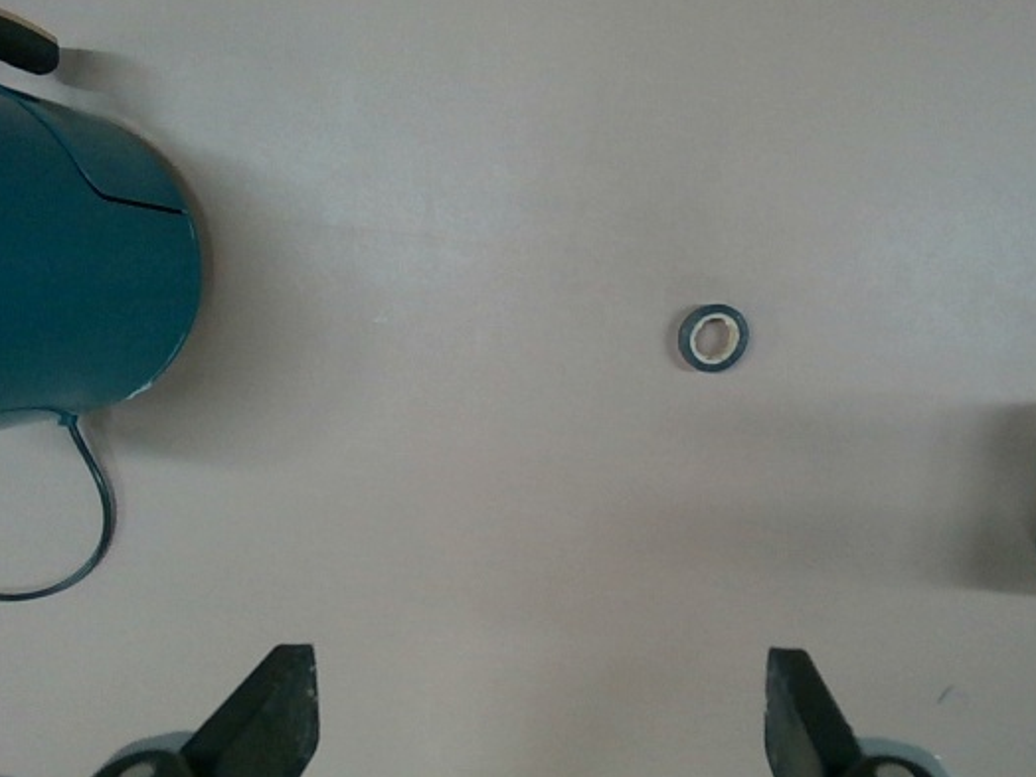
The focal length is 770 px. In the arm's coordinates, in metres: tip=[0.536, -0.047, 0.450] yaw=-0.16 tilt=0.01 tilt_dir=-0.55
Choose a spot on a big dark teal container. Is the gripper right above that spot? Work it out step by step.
Big dark teal container: pixel (50, 261)
Spot straight below the gripper: (569, 432)
Gap right in the picture ≈ -0.288 m
Gap up in the picture ≈ 0.125 m
Picture right, in the arm's axes = (cos(yaw), sin(yaw)) = (cos(-0.16), sin(-0.16)) = (0.987, -0.159)
Picture up, in the arm's axes = (-sin(yaw), cos(yaw)) = (0.159, 0.987)
Move = gap right × picture right + gap up × picture up = -0.288 × (0.987, -0.159) + 0.125 × (0.159, 0.987) = (-0.264, 0.169) m
New position = tip + move = (0.536, -0.047) + (-0.264, 0.169) = (0.272, 0.122) m
Length of the move = √((-0.264)² + 0.169²) = 0.313 m
Lined up (within 0.02 m)? 0.313 ≥ 0.02, so no
